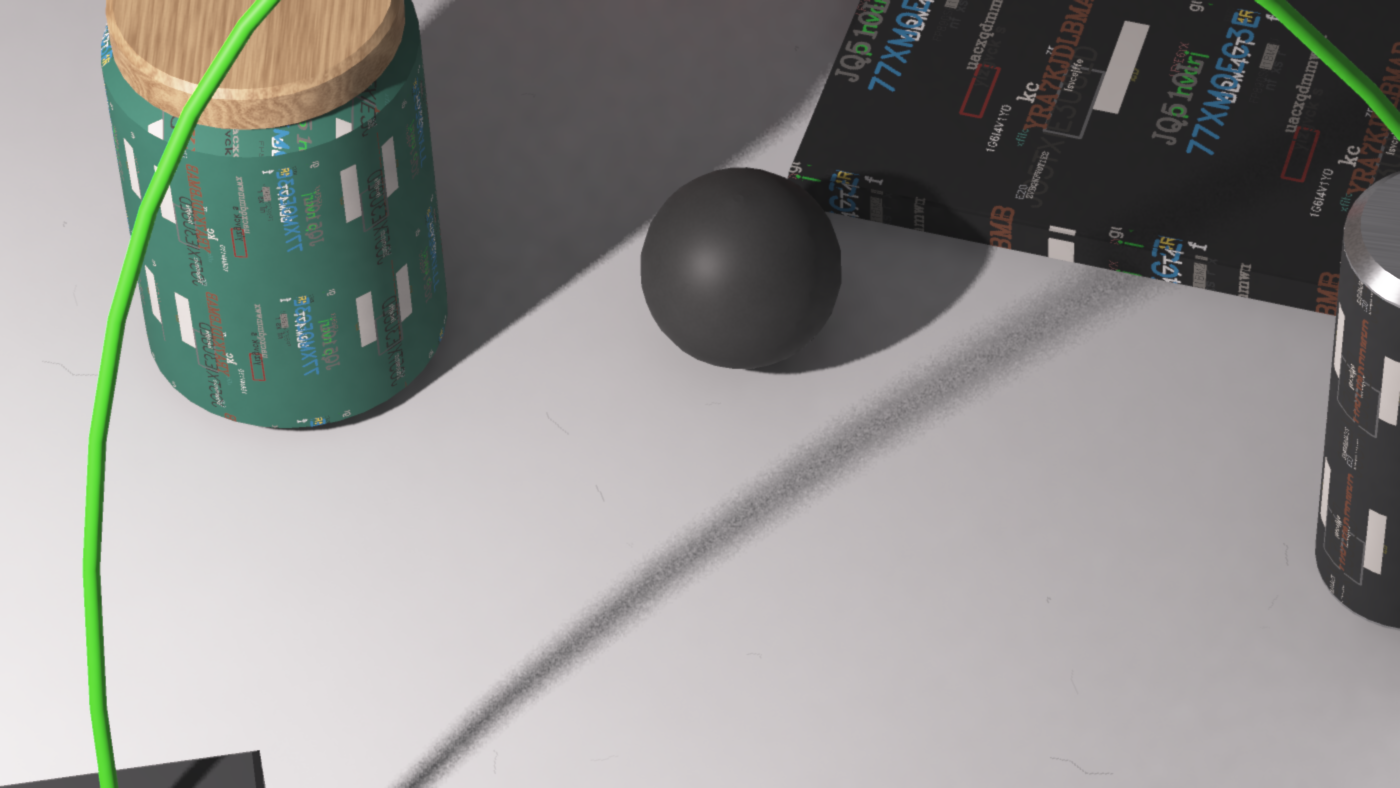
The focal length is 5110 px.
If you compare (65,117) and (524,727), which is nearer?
(524,727)

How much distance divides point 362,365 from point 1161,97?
0.834ft

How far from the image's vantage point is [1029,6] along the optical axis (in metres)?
1.525

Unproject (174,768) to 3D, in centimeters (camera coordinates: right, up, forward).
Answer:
(-13.3, -9.5, 129.6)

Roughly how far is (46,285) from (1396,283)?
0.414 m

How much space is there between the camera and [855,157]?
148.6 centimetres

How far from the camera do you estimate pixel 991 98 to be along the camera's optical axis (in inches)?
59.05

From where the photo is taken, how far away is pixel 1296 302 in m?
1.456

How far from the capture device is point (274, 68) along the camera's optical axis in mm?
1344

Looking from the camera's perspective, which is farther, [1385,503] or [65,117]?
[65,117]

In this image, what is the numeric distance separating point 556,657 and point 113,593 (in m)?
0.125

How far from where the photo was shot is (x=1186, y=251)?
1457 mm

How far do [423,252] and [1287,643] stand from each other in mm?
261

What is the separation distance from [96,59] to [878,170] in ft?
0.799

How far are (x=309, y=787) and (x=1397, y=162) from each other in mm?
370

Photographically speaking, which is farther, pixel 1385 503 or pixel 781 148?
pixel 781 148

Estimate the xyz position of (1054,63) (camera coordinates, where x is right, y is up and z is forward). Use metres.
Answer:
(0.105, 0.098, 1.509)

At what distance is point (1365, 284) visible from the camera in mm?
1288

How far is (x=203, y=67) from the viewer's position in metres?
1.345

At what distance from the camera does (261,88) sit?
1339 millimetres

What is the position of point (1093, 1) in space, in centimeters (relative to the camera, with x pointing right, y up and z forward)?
(11.7, 11.7, 152.5)
